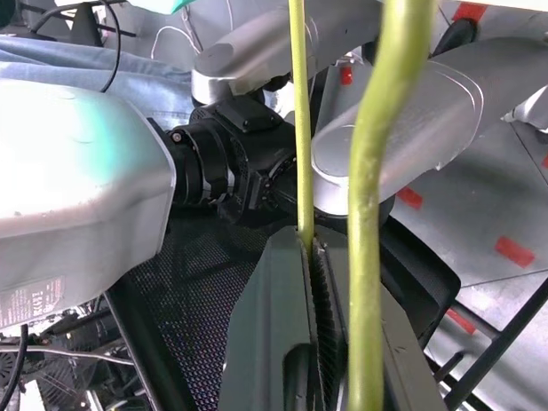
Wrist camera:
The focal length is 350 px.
Q: How far do you reckon pixel column 334, row 369 is from pixel column 466, row 386?
Options: 11 cm | 20 cm | 62 cm | 35 cm
A: 62 cm
Q: Is pixel column 466, row 386 located more distant from the camera compared to pixel column 153, row 339?
Options: No | Yes
A: Yes
Q: What's the extra depth of pixel column 330, row 36 beyond pixel column 167, row 320?
Options: 22 cm | 15 cm
A: 15 cm
Q: Check whether the distance from the camera to pixel column 506, row 399 is below 200 cm.
Options: Yes | No
A: Yes
Q: From this vantage point, how far off is pixel column 393, row 150?
Options: 31 cm | 17 cm | 56 cm | 9 cm
A: 31 cm
